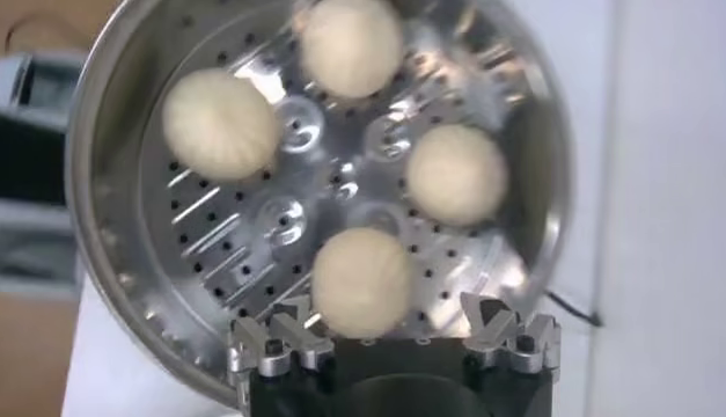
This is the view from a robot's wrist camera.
Between the spot at <131, 247> and the spot at <444, 315>, the one more in the foreground is the spot at <131, 247>.
The real-world distance between the spot at <444, 315> and the spot at <364, 133> is approximately 154 mm.
The spot at <543, 153> and the spot at <131, 247> sit about 274 mm from each other.
In camera coordinates, the spot at <536, 138> has a depth of 249 mm.
The spot at <364, 133> is at a depth of 299 mm.
